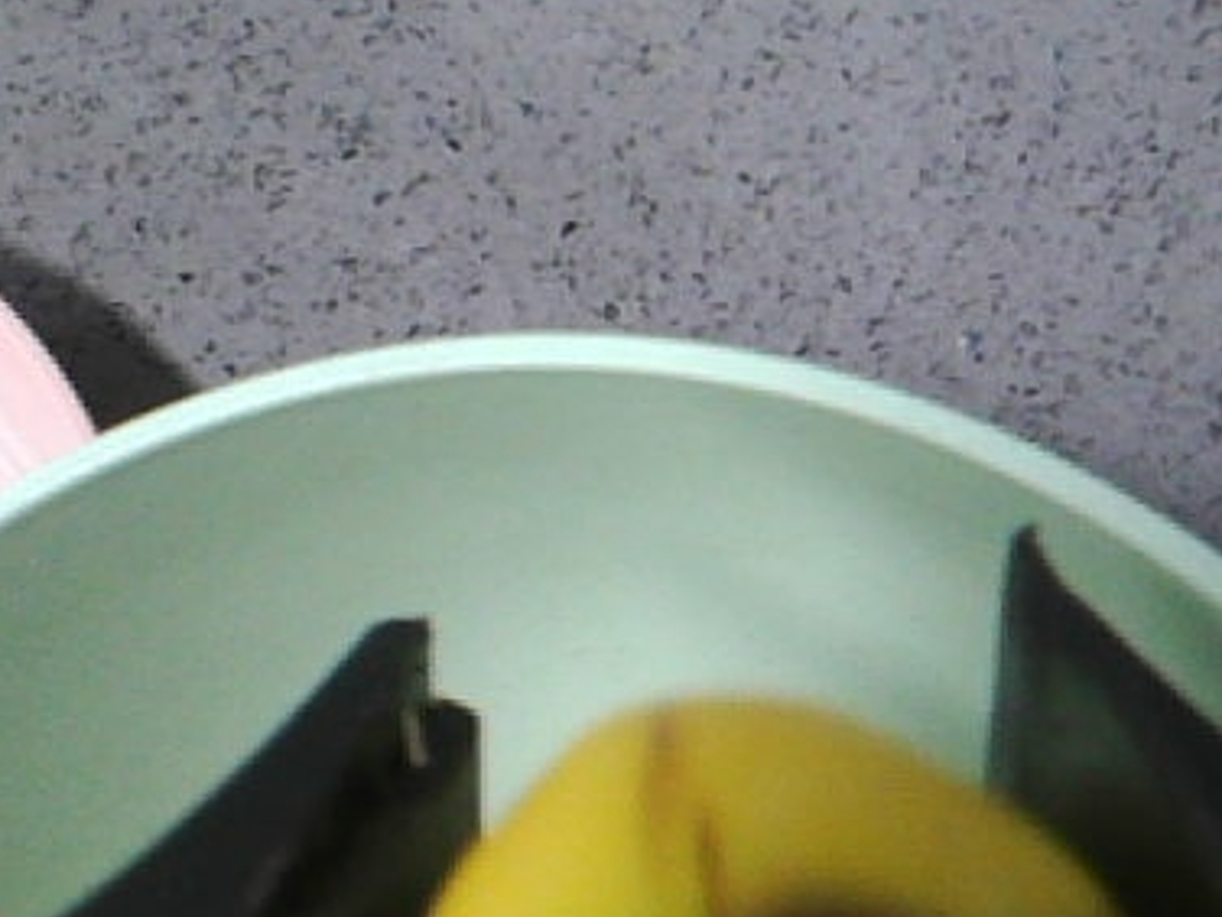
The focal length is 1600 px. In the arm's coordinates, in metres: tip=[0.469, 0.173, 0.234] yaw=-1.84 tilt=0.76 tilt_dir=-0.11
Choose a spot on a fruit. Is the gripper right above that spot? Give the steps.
Fruit: at (768, 915)
Where the gripper would land: (732, 727)
Offset right in the picture ≈ 0.007 m
Offset up in the picture ≈ -0.013 m
Picture right, in the arm's axes = (cos(yaw), sin(yaw)) = (cos(-1.84), sin(-1.84)) = (-0.266, -0.964)
Picture up, in the arm's axes = (-sin(yaw), cos(yaw)) = (0.964, -0.266)
Move = offset right × picture right + offset up × picture up = 0.007 × (-0.266, -0.964) + (-0.013) × (0.964, -0.266) = (-0.014, -0.003) m
New position = tip + move = (0.469, 0.173) + (-0.014, -0.003) = (0.455, 0.170) m
Distance to move = √((-0.014)² + (-0.003)²) = 0.014 m
Lined up (within 0.02 m)? 0.014 < 0.02, so yes
